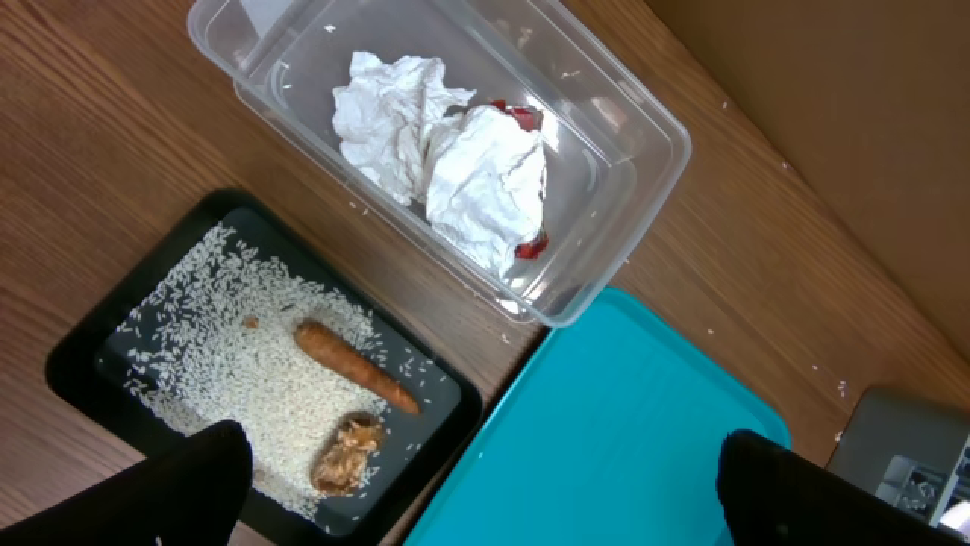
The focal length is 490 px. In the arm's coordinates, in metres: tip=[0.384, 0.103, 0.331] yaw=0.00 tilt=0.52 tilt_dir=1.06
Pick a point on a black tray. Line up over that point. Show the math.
Black tray: at (88, 364)
Where the gripper would land: (378, 311)
Error right in the image ~ -0.212 m
Error up in the image ~ -0.038 m
Image right, in the arm's axes = (cos(yaw), sin(yaw)) = (cos(0.00), sin(0.00)) = (1.000, 0.000)
Image up, in the arm's axes = (-sin(yaw), cos(yaw)) = (0.000, 1.000)
Move = error right * image right + error up * image up = -0.212 * (1.000, 0.000) + (-0.038) * (0.000, 1.000) = (-0.212, -0.038) m
Target = tip + move = (0.384, 0.103) + (-0.212, -0.038) = (0.172, 0.065) m
Length of the move = sqrt((-0.212)**2 + (-0.038)**2) = 0.215 m
Lined up already (within 0.02 m)? 0.215 >= 0.02, so no
